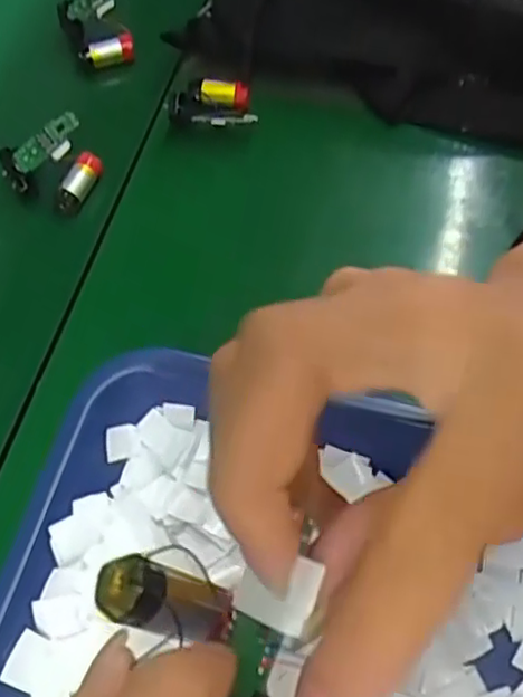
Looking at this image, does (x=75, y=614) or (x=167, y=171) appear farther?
(x=167, y=171)

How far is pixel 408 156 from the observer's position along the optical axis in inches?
16.63

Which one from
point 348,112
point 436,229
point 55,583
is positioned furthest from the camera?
point 348,112

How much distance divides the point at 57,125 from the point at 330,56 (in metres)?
0.168

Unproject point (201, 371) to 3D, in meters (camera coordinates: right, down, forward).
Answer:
(-0.028, 0.011, 0.327)

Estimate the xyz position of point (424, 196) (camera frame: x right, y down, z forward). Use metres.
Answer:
(0.092, -0.087, 0.406)

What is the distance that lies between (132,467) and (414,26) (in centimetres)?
28.3

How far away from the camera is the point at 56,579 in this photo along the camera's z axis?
0.947ft

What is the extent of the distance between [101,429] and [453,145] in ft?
0.858

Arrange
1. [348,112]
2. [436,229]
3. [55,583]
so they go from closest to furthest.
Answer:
[55,583] < [436,229] < [348,112]

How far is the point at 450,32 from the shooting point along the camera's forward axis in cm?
39.0

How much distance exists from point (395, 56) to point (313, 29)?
0.166 feet

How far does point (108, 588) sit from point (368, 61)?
36.5 centimetres

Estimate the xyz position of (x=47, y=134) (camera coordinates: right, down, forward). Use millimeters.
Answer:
(-124, -124, 402)

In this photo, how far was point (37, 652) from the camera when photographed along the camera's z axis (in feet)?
0.921

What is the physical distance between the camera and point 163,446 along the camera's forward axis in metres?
0.328

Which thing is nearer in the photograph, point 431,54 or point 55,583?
point 55,583

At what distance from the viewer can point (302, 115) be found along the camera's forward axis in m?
0.434

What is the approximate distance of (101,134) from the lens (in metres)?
0.433

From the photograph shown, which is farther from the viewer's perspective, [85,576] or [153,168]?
[153,168]

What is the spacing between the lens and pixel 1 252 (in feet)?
1.299

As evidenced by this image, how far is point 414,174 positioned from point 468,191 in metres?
0.033

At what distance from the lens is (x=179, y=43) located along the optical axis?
0.454 meters
